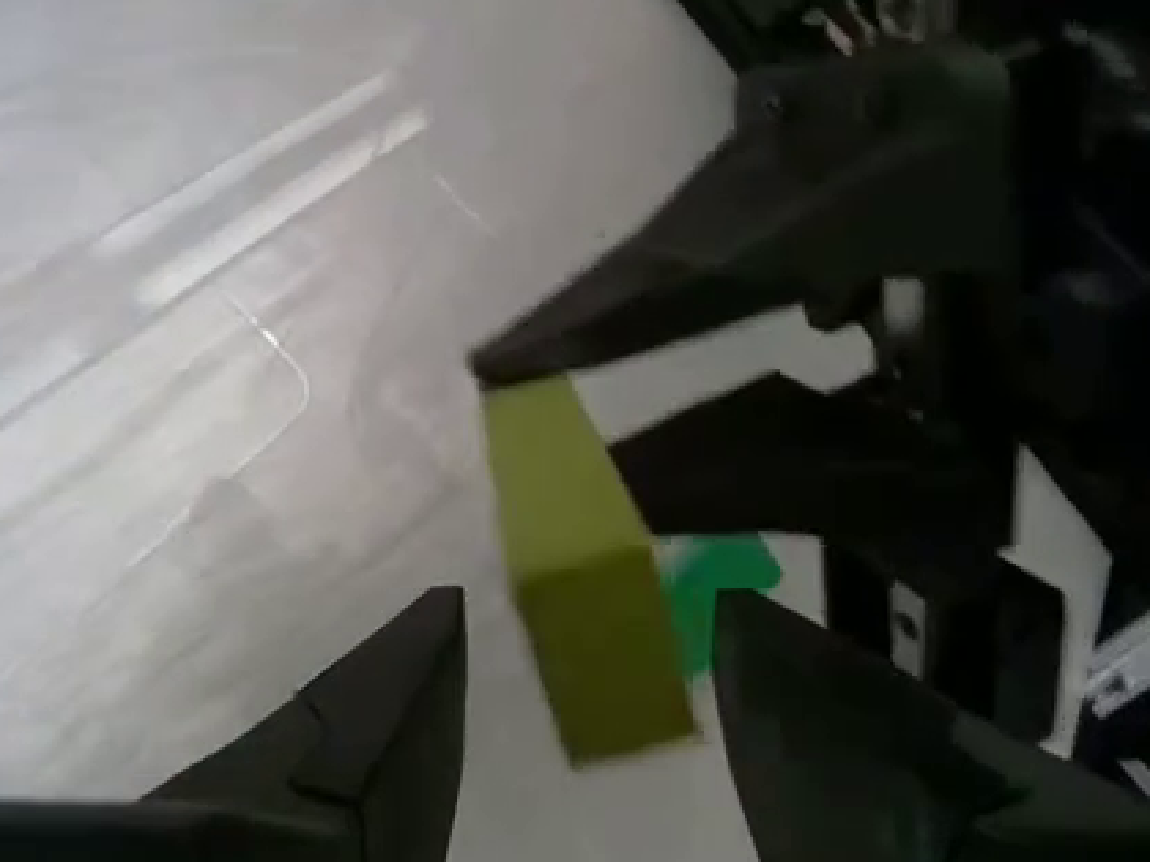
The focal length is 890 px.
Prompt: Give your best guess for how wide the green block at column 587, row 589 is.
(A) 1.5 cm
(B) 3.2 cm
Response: (A)

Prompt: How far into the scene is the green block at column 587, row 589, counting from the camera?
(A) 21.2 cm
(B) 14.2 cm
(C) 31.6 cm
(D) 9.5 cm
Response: (D)

